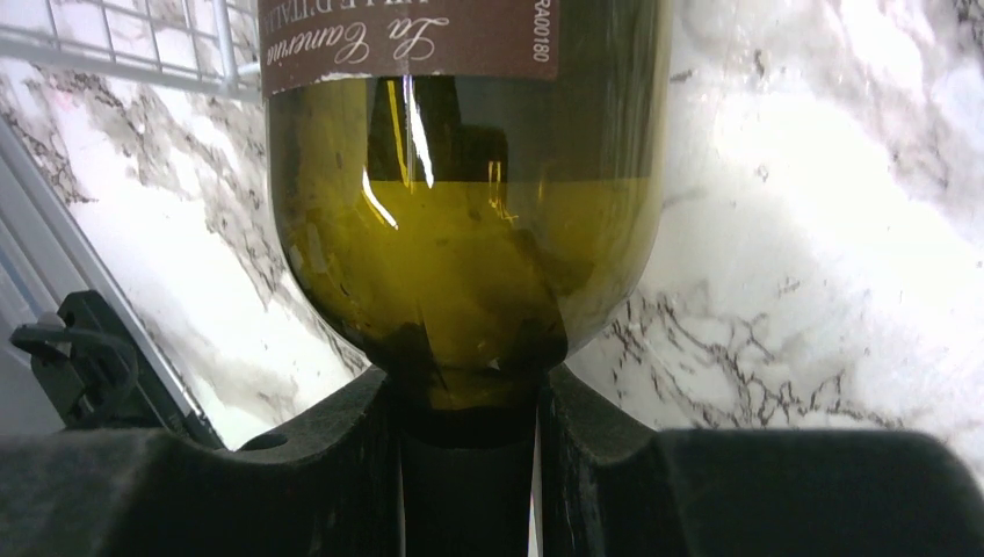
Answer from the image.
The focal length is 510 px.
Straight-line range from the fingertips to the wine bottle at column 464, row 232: 0.07 m.
